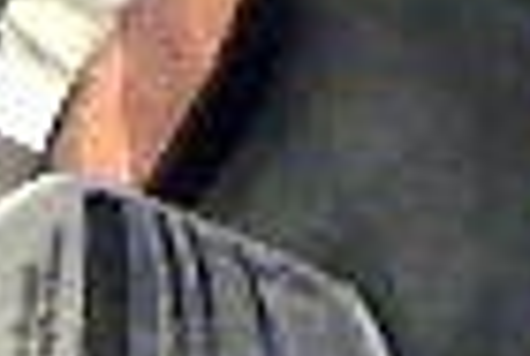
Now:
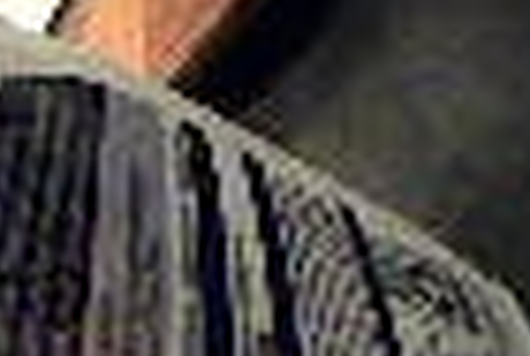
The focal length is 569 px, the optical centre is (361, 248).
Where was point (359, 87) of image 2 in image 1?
[277, 168]
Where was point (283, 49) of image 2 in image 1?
[229, 144]
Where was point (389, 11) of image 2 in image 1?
[294, 109]
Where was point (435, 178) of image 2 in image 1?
[323, 222]
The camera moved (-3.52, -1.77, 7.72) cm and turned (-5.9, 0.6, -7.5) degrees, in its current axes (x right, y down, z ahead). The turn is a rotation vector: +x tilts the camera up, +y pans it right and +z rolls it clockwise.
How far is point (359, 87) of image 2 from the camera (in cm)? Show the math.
Same point in image 1: (277, 168)
Lens distortion: small
Without the rotation = (277, 168) rotated by (5.9, -0.6, 7.5) degrees = (284, 96)
Parallax in x = 284 - 359 = -75 px
Pixels from centre = 284 - 361 = -77 px
Depth = (focal length × move right - pixels from centre × move ahead) / parallax = (569 × (-3.52) - (-77) × 7.72) / (-75) = (-2002.88 - (-594.44)) / (-75) = -1408.44 / (-75) = 18.8 cm
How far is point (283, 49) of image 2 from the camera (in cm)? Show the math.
Same point in image 1: (229, 144)
Lens distortion: too large to triangulate
Depth by eye ≈ 22.7 cm
